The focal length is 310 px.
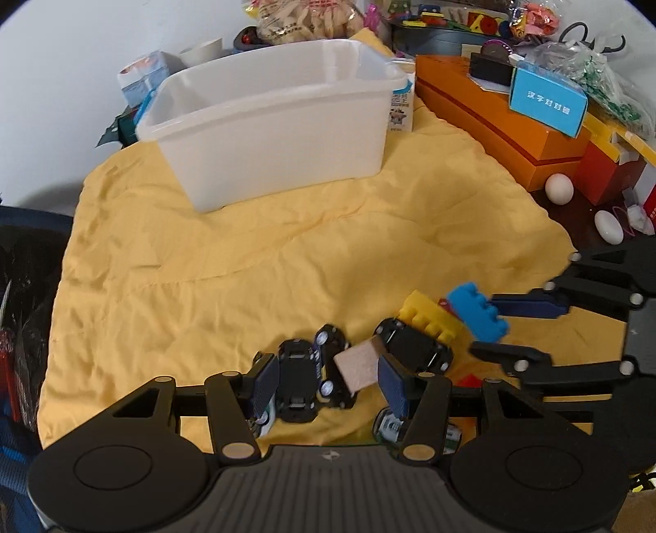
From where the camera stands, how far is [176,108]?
313 mm

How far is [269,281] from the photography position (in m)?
0.278

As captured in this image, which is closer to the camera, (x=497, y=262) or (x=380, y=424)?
(x=380, y=424)

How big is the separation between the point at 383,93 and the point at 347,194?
12.3 centimetres

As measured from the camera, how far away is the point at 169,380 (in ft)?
0.300

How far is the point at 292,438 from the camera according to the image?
205mm

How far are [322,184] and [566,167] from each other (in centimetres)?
35.9

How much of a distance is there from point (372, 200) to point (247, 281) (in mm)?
155

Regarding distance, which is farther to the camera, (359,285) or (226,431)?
(359,285)

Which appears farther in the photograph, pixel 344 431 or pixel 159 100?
pixel 159 100

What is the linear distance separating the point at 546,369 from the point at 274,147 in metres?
0.302

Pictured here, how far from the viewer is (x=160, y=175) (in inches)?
15.04

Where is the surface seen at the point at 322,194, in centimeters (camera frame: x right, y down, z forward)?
(-0.7, -11.2, 34.2)

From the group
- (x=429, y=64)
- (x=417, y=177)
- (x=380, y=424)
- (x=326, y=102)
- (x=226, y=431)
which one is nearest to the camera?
(x=226, y=431)

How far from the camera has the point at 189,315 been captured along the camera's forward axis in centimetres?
26.6

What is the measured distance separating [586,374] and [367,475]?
0.126 m

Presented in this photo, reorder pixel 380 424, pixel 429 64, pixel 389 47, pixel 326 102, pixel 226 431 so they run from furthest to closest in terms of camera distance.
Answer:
pixel 389 47 > pixel 429 64 > pixel 326 102 > pixel 380 424 > pixel 226 431

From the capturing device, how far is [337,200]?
32.9 cm

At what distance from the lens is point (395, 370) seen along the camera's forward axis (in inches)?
4.76

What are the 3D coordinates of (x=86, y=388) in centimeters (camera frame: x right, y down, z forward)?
(-24.0, 9.6, 22.2)

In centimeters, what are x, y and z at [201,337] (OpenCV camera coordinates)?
(-11.0, 4.0, 25.0)

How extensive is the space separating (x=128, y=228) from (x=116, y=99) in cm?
52.2

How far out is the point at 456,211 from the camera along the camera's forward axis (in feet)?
1.007
